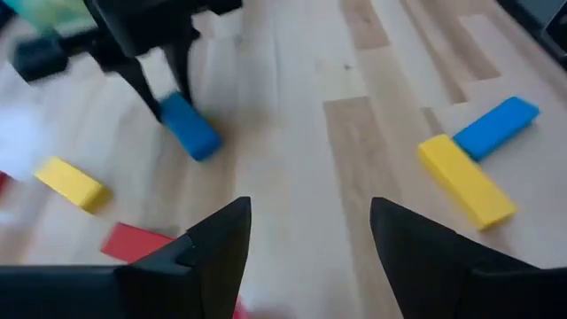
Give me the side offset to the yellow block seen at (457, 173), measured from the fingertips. Probably 0.116 m to the right.
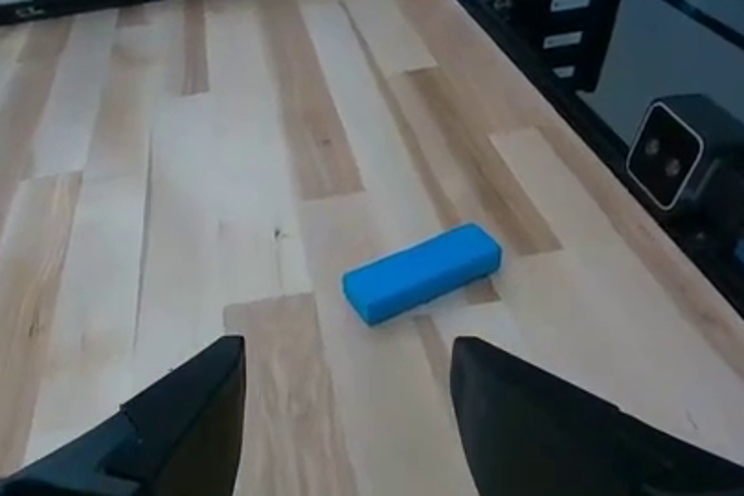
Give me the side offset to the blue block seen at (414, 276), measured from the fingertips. Probably 0.045 m to the right.
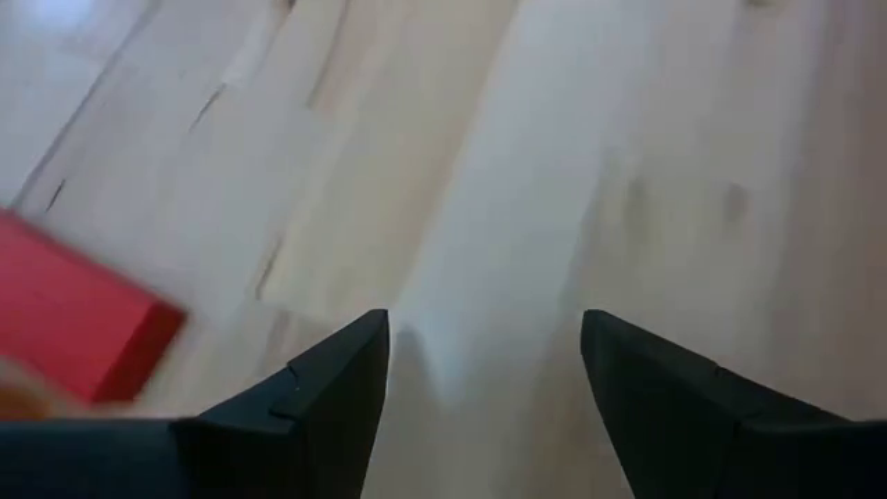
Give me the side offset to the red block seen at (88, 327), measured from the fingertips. Probably 0.106 m to the left.
